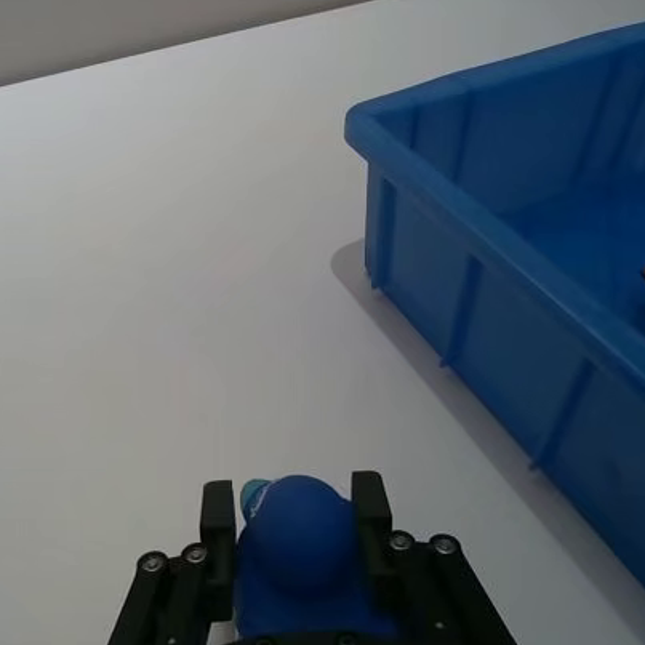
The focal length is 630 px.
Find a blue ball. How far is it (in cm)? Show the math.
Pixel: (300, 527)
Endpoints: (300, 476), (300, 594)
Size in the image = 594 − 476 = 118 px
Real size ≈ 2.7 cm
Depth = focal length × real size ÷ size in the image = 630 × 2.7 ÷ 118 = 14.4 cm
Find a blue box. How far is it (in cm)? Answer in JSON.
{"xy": [538, 175], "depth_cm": 26.7}
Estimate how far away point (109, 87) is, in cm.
38.1
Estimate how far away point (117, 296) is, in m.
0.251
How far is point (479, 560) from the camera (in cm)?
17.6
